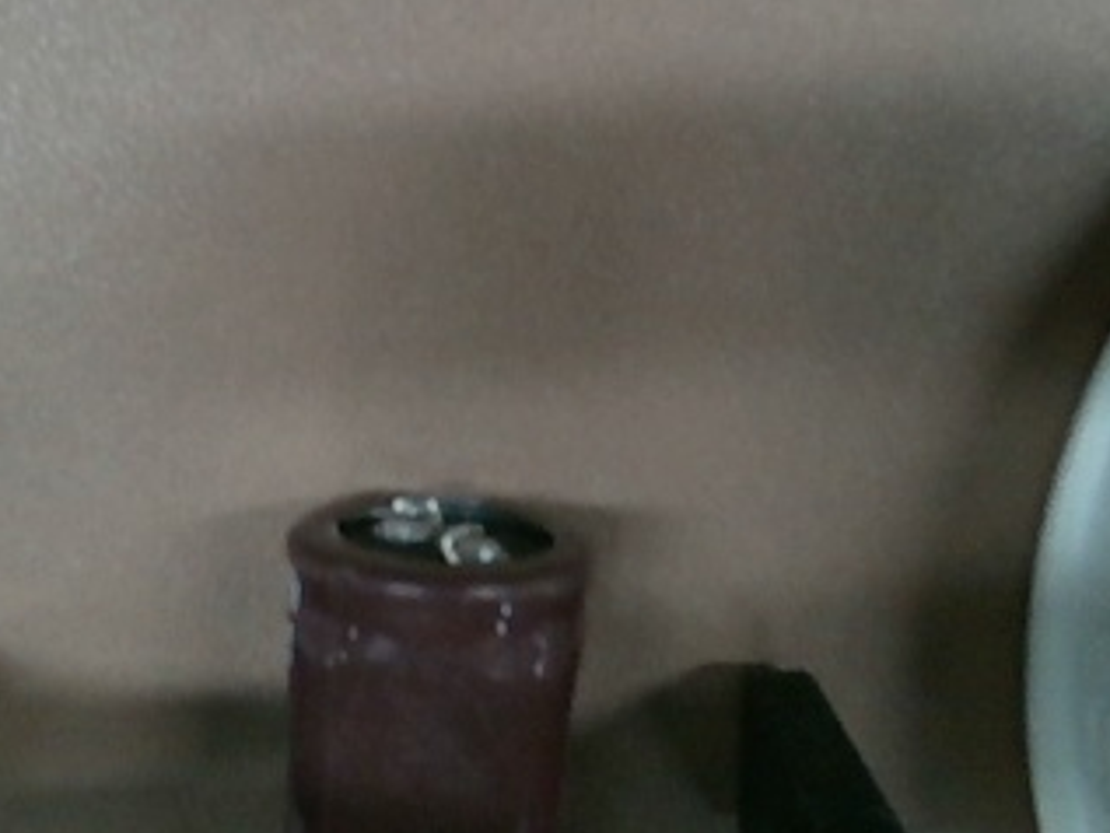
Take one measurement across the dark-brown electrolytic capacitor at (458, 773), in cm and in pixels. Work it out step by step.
Real span ≈ 2.6 cm
Endpoints: (288, 773), (565, 773)
Span in the image = 565 - 288 = 277 px
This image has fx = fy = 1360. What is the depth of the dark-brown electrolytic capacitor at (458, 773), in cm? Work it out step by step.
Distance = focal length × real span / span in the image = 1360 × 2.6 / 277 = 12.8 cm
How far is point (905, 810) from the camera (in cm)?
14.6
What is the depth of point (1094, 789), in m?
0.130
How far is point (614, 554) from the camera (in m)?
0.146
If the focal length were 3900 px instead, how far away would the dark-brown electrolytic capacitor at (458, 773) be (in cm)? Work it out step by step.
Distance = focal length × real span / span in the image = 3900 × 2.6 / 277 = 36.6 cm
